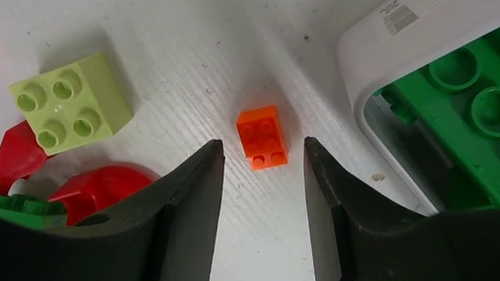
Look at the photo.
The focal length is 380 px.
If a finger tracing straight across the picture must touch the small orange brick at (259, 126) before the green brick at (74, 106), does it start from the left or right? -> Right
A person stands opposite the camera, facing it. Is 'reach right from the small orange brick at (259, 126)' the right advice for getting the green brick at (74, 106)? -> Yes
